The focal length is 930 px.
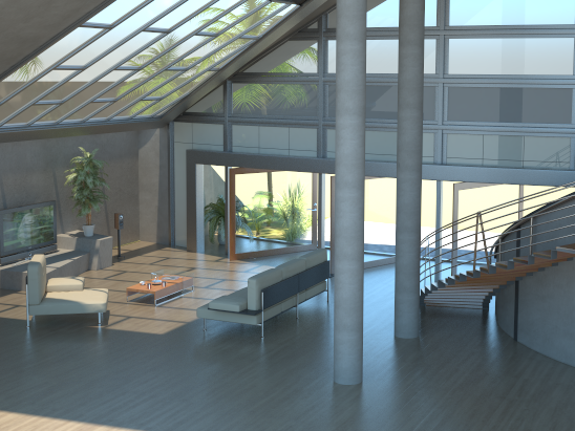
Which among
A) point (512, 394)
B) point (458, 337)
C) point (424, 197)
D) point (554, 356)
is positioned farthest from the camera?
point (424, 197)

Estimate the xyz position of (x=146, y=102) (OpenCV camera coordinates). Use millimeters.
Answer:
(-2845, -2290, 18821)

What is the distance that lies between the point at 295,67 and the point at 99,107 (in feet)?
13.3

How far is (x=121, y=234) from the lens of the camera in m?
21.5

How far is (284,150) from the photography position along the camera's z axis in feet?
63.4

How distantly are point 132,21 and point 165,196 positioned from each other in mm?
7972

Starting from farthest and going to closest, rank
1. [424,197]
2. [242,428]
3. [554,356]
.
[424,197], [554,356], [242,428]

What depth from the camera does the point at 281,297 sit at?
48.1 ft

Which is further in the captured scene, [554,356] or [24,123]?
[24,123]

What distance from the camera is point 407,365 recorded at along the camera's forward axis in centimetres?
1283

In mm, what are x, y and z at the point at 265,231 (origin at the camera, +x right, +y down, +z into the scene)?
(-463, 338, 20304)

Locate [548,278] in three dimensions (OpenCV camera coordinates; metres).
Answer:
(3.67, 0.89, 13.03)

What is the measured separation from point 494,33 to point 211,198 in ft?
29.3

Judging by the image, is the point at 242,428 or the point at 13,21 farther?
the point at 13,21

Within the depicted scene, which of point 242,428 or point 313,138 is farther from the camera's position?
point 313,138

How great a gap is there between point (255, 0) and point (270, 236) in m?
6.30

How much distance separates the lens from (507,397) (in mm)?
11532

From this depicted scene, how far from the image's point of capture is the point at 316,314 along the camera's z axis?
15.5 metres

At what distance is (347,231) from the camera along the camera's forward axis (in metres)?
11.7

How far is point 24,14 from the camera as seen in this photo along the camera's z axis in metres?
12.1

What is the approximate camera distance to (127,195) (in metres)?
21.7

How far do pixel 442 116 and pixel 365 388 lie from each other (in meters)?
7.13

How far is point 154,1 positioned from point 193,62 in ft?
13.0
